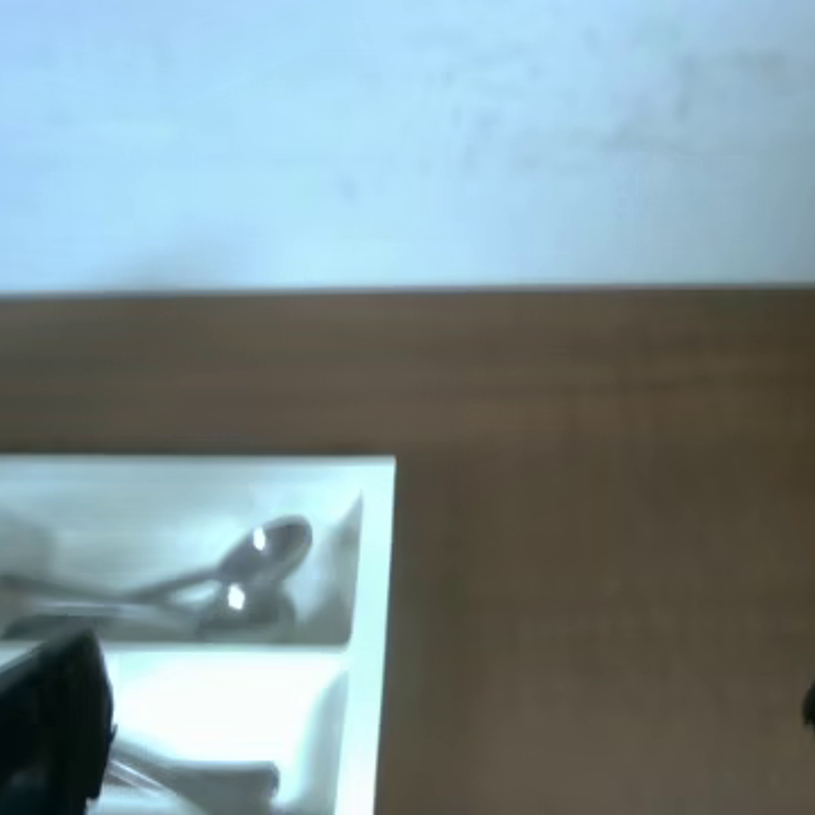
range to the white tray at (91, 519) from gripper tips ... 435 millimetres
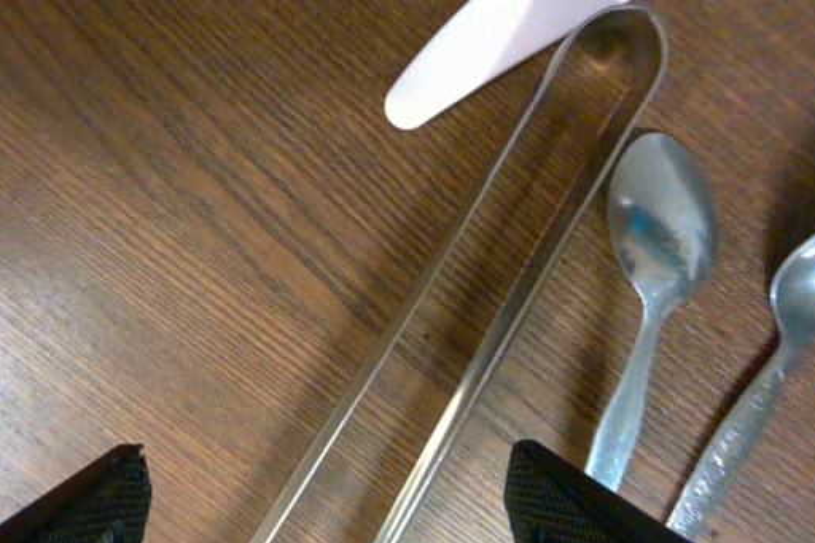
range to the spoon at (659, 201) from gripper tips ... 106 millimetres
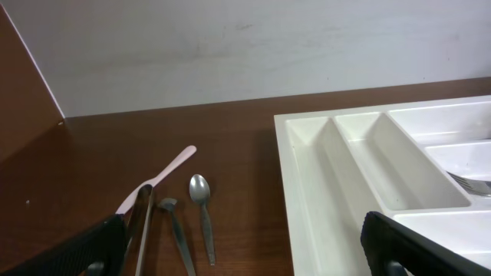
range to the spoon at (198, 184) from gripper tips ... 246 millimetres
